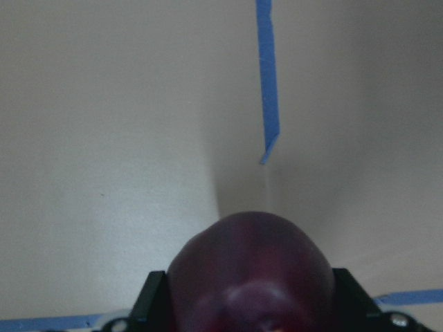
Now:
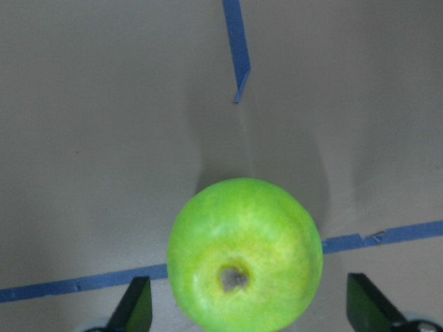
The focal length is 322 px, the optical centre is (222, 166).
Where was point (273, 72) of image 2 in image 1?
[300, 139]
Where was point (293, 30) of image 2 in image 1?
[324, 103]
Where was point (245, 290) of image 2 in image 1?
out of view
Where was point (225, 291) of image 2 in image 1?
out of view
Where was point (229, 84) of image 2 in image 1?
[258, 145]
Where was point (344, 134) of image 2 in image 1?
[360, 203]
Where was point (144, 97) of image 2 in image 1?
[174, 148]
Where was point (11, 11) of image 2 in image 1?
[50, 51]
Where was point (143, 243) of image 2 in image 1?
hidden
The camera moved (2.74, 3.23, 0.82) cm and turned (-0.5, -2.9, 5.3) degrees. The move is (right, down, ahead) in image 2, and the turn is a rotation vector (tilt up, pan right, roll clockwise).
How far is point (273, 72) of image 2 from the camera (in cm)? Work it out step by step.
In image 1: (300, 139)
Lens distortion: small
With the camera's turn undone = (300, 139) rotated by (0.5, 2.9, -5.3) degrees = (315, 128)
Parallax in y = 128 - 72 = 56 px
Pixels from centre = 128 - 166 = -38 px
Depth = (focal length * move down - pixels from centre * move ahead) / parallax = (322 * 3.23 - (-38) * 0.82) / 56 = (1040.06 - (-31.16)) / 56 = 1071.22 / 56 = 19.1 cm
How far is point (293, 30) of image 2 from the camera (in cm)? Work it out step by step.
In image 1: (324, 103)
Lens distortion: small
With the camera's turn undone = (324, 103) rotated by (0.5, 2.9, -5.3) degrees = (336, 89)
Parallax in y = 89 - 30 = 59 px
Pixels from centre = 89 - 166 = -77 px
Depth = (focal length * move down - pixels from centre * move ahead) / parallax = (322 * 3.23 - (-77) * 0.82) / 59 = (1040.06 - (-63.14)) / 59 = 1103.2 / 59 = 18.7 cm
